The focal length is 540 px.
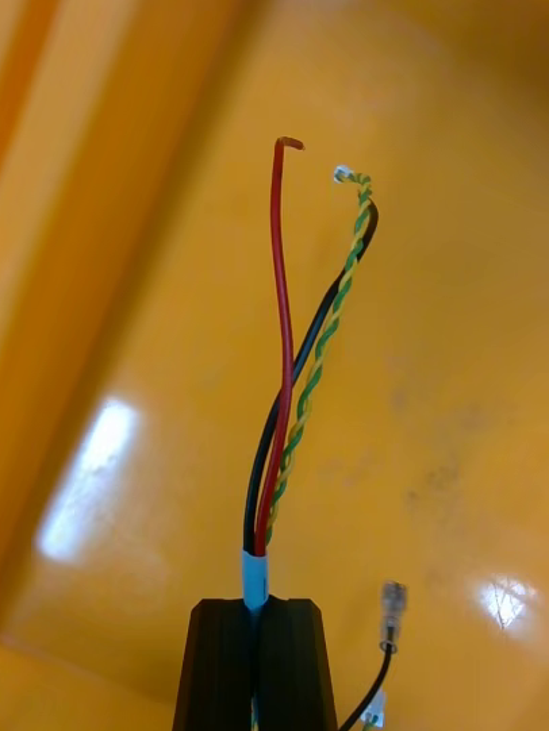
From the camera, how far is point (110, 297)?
7.34 inches

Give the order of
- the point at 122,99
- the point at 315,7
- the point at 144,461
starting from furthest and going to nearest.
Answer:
the point at 144,461 > the point at 315,7 > the point at 122,99

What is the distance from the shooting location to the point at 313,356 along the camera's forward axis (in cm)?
19.6

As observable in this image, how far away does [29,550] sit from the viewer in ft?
0.696

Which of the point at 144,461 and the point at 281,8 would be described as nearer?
the point at 281,8

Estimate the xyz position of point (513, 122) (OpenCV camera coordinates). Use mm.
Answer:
(81, -82, 180)

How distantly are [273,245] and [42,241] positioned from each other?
81 mm

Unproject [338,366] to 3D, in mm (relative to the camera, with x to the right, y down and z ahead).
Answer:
(23, 0, 197)

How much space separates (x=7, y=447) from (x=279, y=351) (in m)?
0.096

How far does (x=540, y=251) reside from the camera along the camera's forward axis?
18.9 cm

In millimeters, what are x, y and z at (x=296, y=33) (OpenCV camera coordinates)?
(7, -110, 173)

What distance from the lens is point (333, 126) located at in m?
0.180

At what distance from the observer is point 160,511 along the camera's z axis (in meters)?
0.209

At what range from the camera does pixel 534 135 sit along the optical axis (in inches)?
7.11

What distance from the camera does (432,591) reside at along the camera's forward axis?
0.216 metres

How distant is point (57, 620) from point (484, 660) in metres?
0.178

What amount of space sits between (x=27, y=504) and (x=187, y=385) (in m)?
0.081

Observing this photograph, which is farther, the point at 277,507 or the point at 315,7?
the point at 277,507

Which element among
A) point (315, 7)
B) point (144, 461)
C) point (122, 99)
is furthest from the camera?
point (144, 461)

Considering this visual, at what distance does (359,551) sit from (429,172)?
0.144m

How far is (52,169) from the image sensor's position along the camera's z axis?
4.86 inches

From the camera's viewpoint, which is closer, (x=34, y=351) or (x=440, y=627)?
(x=34, y=351)
